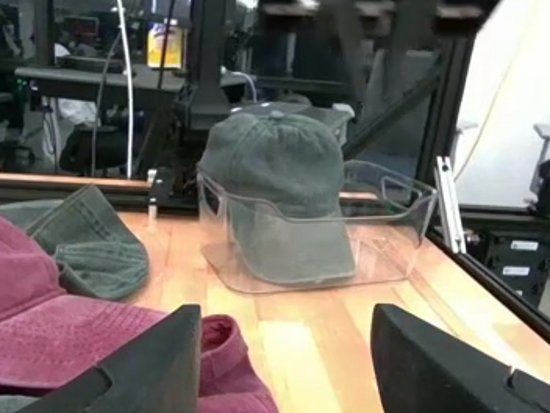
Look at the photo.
From the lens, the green hat @ (277, 186) is about 55.5 centimeters away.
The distance between the lens and the point at (91, 384) is 6.5 centimeters.
The depth at the point at (488, 237) is 82.9 centimeters.
The point at (35, 346) and the green hat @ (277, 186) are 32.7 centimeters apart.
From the lens, the point at (35, 346) is about 27.5 centimeters away.
The point at (75, 30) appears at a camera distance of 266.1 centimeters.
